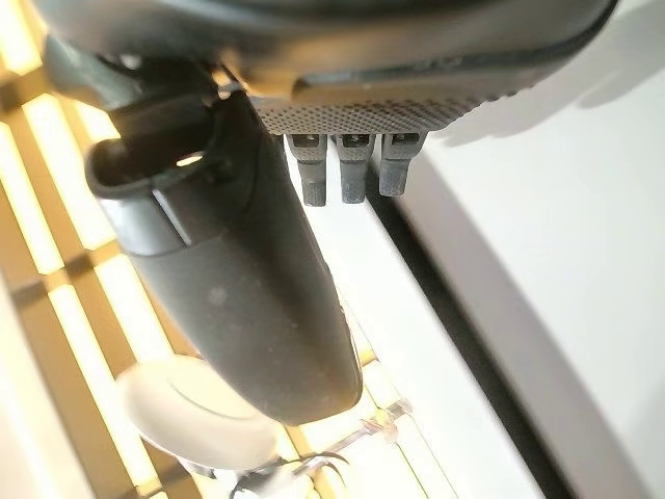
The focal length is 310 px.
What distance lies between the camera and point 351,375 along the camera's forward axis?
0.10 meters

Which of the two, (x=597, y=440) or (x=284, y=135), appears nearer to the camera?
(x=284, y=135)

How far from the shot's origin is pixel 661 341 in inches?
9.14

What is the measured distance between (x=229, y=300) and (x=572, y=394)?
10.27 inches

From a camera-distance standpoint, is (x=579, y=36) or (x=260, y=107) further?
(x=260, y=107)

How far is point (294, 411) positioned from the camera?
0.09 metres

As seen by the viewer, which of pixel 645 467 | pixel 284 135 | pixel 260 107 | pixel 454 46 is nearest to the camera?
pixel 454 46

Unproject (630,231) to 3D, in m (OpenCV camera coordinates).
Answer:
(0.242, -0.024, 0.254)

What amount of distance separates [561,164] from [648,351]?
0.16 metres

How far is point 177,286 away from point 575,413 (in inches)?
10.70

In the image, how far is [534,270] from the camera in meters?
0.24

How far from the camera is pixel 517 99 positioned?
28.2 centimetres

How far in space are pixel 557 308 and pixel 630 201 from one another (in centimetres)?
11.8

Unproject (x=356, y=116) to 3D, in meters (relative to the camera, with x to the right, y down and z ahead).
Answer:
(0.006, -0.035, 0.076)

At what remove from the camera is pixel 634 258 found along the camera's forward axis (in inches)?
9.76

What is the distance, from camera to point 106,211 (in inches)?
1.91

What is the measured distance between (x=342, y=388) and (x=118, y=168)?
0.08 meters

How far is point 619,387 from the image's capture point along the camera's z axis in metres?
0.22

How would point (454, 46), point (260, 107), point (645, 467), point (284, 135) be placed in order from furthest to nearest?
point (645, 467) → point (284, 135) → point (260, 107) → point (454, 46)

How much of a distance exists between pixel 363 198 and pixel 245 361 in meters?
0.13

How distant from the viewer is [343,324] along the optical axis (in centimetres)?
9.0

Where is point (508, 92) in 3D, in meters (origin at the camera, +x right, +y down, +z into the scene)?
(0.035, -0.033, 0.062)
